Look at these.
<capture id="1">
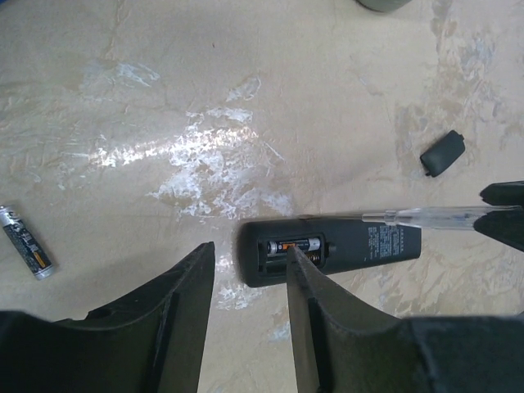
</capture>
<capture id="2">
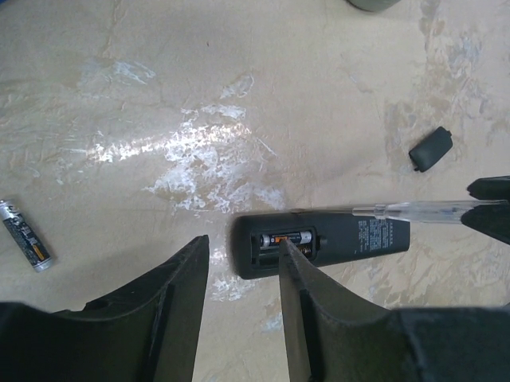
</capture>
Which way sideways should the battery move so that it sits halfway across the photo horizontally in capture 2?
right
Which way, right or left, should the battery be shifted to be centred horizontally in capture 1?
right
